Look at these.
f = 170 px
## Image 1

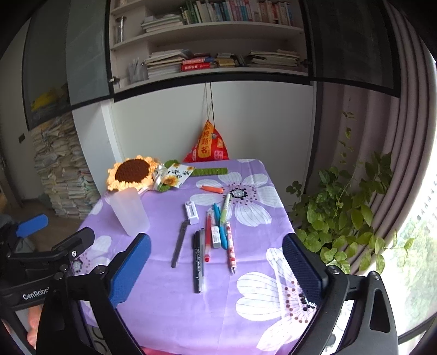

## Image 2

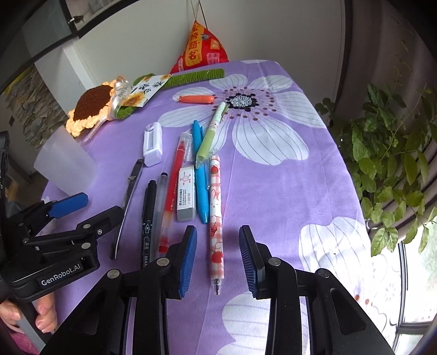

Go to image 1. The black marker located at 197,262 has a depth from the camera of 11 inches.
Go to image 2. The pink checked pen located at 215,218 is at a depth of 5 inches.
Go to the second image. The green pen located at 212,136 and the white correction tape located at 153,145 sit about 3 inches from each other.
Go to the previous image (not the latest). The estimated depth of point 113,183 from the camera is 19 inches.
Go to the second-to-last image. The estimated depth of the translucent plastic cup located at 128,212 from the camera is 13 inches.
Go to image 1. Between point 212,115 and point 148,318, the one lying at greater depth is point 212,115.
